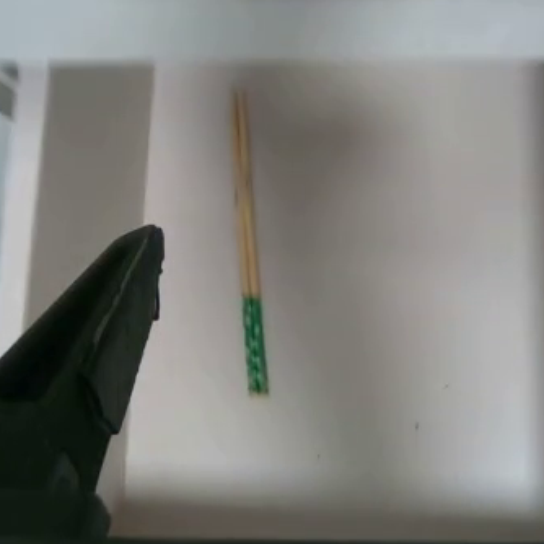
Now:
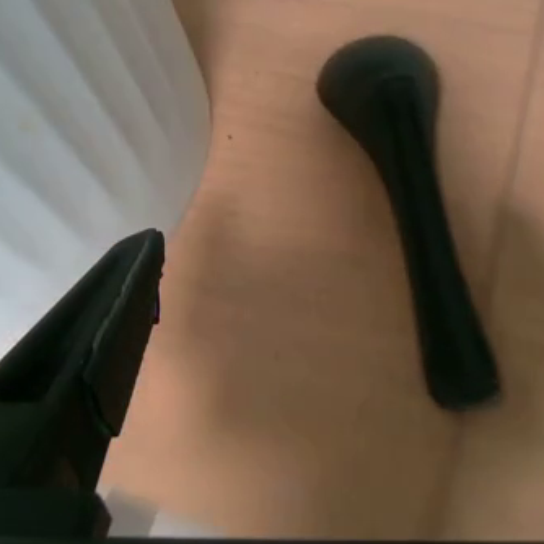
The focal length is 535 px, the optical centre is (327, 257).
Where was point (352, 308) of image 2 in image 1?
out of view
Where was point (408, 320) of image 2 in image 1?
out of view
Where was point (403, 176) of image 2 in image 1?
out of view
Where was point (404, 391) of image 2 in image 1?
out of view
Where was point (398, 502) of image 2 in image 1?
out of view
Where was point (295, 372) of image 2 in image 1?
out of view
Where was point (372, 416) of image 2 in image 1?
out of view
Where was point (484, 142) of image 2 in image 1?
out of view
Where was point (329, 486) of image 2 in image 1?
out of view
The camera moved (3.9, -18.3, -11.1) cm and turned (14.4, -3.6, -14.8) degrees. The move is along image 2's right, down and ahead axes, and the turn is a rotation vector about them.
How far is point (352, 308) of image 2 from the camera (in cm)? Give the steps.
In image 1: out of view, so can't triangulate
Estimated depth ≈ 20.3 cm
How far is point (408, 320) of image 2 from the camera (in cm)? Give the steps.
In image 1: out of view, so can't triangulate
Estimated depth ≈ 20.1 cm
